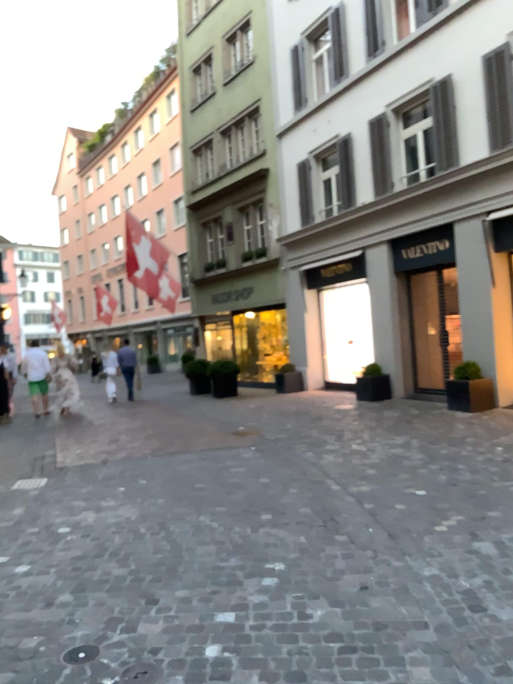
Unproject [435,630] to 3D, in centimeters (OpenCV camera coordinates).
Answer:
(81, 133, 259)

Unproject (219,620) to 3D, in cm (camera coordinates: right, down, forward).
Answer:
(-17, 138, 278)

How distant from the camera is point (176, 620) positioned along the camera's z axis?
2805 millimetres

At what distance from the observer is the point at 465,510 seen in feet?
13.8

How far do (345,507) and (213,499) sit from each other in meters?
1.11

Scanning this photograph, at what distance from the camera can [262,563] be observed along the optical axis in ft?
11.3

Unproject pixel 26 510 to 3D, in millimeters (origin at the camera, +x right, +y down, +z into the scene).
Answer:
(-1895, 1457, 4777)

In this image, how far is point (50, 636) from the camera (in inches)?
108

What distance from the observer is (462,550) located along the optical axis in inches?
137

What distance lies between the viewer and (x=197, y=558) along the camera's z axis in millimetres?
3568

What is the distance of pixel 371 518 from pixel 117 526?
186cm

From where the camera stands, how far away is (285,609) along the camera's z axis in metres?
2.86

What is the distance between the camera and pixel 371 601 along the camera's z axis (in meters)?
2.90

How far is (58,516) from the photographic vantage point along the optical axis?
4.59 meters
